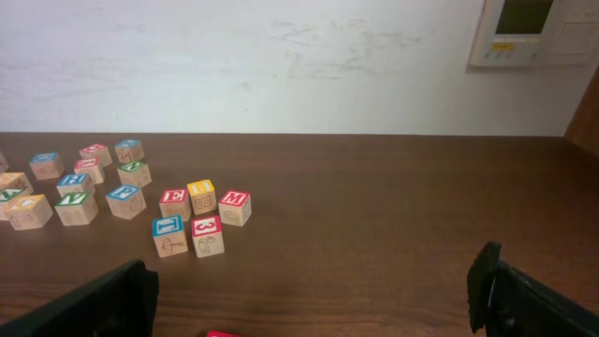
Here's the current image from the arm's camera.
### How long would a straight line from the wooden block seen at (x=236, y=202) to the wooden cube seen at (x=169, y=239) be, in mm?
Estimated: 84 millimeters.

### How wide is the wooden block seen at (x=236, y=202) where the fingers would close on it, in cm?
3.7 centimeters

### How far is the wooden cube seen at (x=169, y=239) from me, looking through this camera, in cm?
32.3 centimeters or so.

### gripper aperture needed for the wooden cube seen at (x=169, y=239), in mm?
Around 32 millimeters, I'd say.

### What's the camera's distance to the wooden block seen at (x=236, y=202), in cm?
The depth is 36.7 centimeters.

